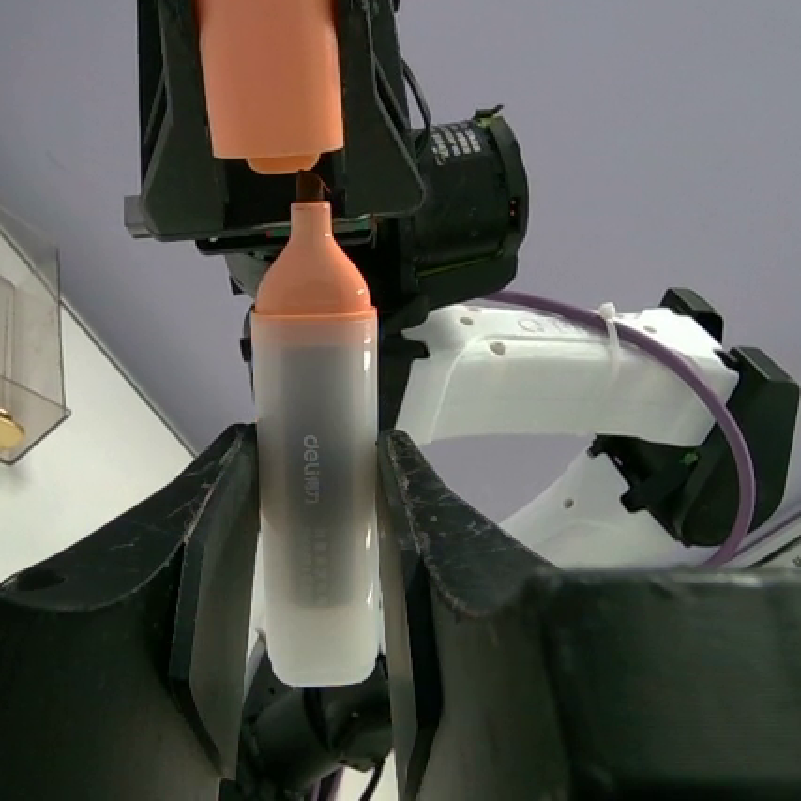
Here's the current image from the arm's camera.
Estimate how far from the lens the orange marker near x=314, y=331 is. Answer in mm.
136 millimeters
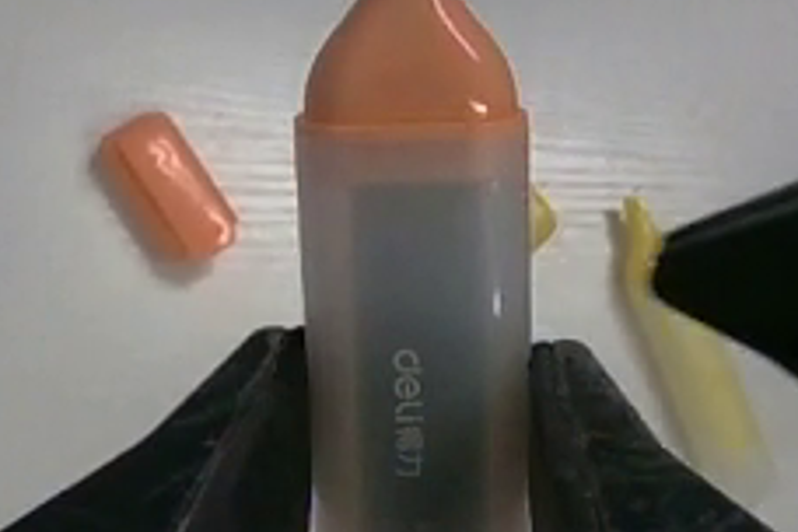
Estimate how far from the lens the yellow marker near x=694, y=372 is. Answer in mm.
418 millimeters
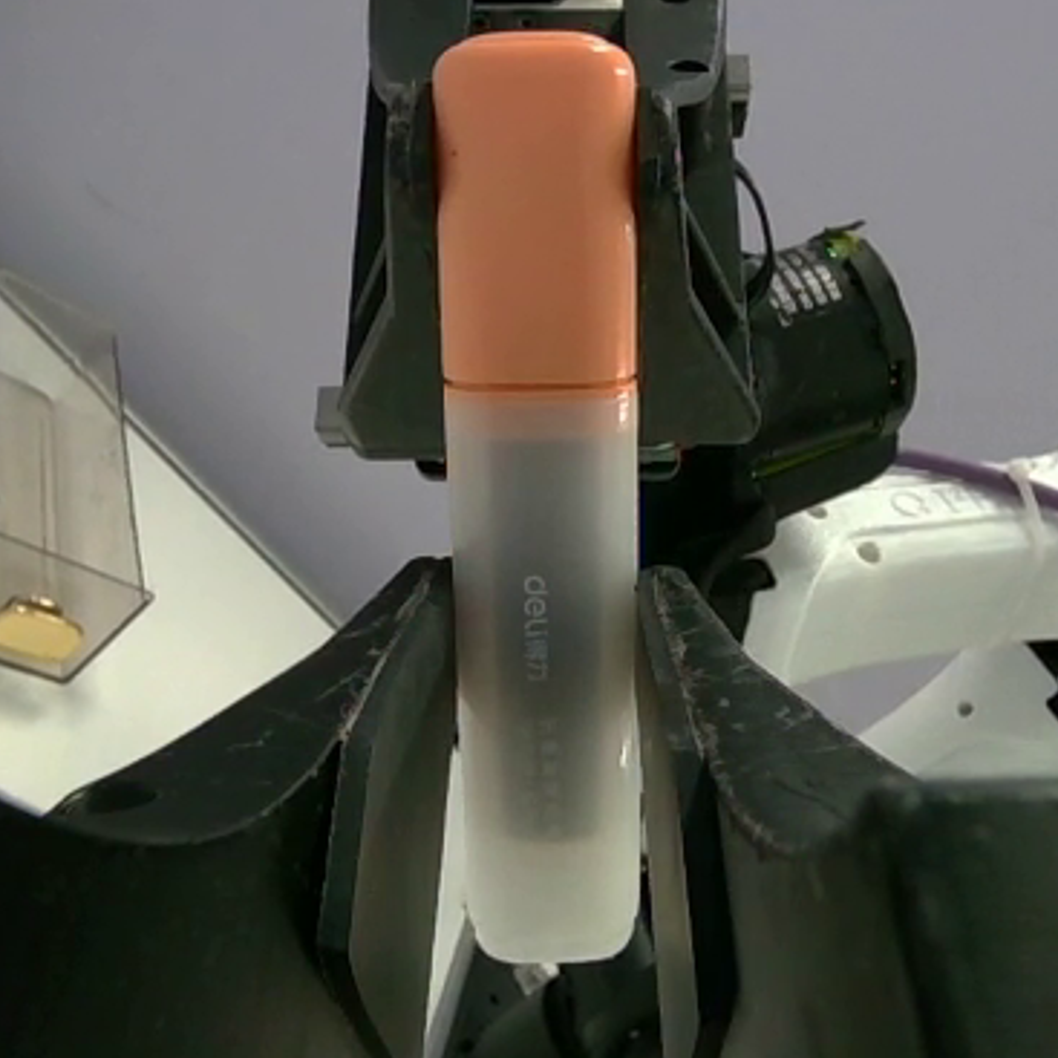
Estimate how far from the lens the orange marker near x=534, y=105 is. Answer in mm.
124 millimeters
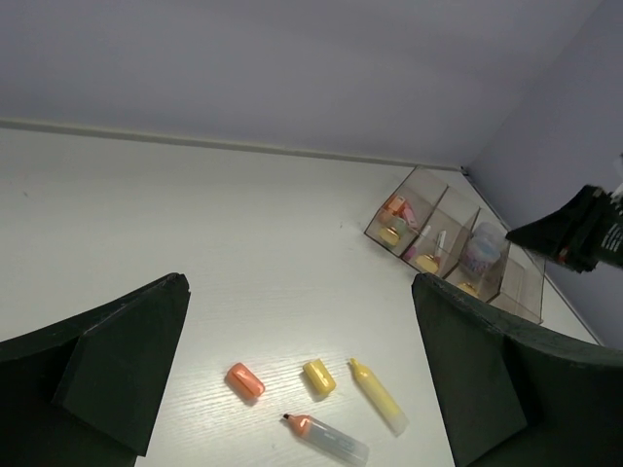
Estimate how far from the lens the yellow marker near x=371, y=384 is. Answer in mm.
471 millimeters
